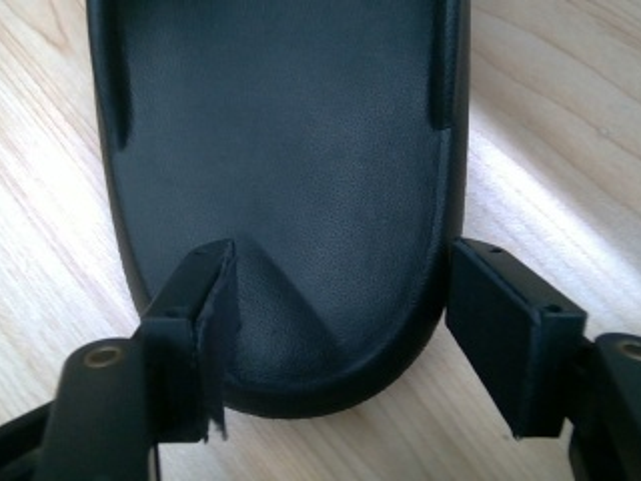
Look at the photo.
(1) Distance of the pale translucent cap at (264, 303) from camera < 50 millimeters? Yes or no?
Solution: Not in this picture
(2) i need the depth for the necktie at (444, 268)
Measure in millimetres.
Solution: Not in view
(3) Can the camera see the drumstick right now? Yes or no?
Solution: No
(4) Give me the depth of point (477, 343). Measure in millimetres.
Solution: 86
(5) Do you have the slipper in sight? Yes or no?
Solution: Yes
